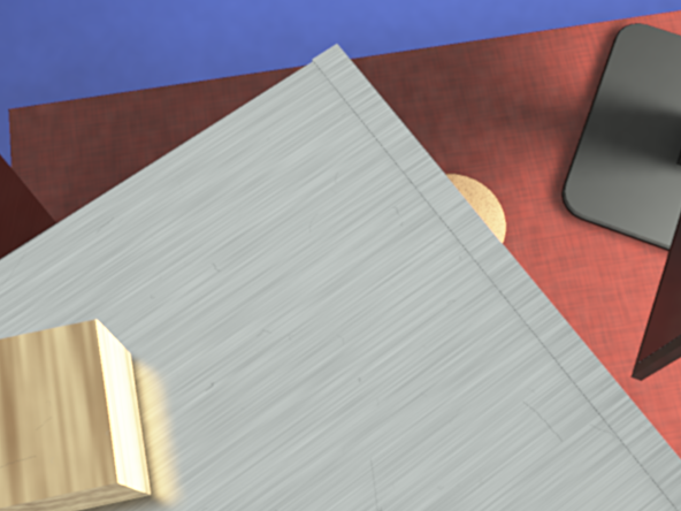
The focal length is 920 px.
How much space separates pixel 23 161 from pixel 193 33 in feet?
3.005

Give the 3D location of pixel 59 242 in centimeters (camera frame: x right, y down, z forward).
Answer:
(-8.0, -0.4, 25.8)

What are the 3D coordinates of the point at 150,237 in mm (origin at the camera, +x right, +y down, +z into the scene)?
(-54, -5, 259)

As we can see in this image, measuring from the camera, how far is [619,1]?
5.751ft

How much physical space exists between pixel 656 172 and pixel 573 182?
0.256 feet

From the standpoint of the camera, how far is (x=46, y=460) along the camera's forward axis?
20.2 centimetres

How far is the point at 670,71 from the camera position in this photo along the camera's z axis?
2.939 ft

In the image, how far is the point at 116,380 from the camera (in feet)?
0.728

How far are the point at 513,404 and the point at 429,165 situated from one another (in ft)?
0.236

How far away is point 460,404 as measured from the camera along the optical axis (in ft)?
0.802

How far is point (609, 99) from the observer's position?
34.88 inches

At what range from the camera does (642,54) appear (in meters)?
0.902

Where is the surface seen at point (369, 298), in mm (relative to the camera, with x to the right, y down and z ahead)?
(8, 12, 254)

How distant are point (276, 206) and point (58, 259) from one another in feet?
0.209

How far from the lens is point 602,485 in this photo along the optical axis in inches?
9.38

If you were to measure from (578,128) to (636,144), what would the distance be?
5.6cm

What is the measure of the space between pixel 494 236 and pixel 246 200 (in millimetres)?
71

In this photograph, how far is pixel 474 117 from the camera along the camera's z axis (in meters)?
0.890
